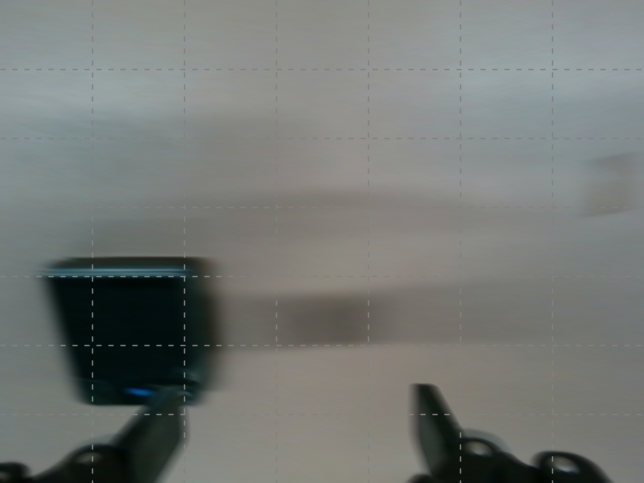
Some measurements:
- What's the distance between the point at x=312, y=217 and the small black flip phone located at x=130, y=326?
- 111 millimeters
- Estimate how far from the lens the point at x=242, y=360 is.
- 222 millimeters
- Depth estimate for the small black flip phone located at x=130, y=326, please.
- 202 millimeters
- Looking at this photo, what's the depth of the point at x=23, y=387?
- 231 millimeters
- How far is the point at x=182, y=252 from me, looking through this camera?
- 202 millimeters
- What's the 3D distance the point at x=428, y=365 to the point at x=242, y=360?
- 106 millimeters
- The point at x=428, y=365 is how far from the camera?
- 220 millimeters
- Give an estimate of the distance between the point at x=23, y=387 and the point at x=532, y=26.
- 329 millimeters
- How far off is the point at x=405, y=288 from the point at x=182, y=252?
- 118 millimeters
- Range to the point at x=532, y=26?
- 165 millimeters
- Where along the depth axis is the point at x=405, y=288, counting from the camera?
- 205 millimeters
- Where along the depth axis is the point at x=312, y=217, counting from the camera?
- 194 millimeters
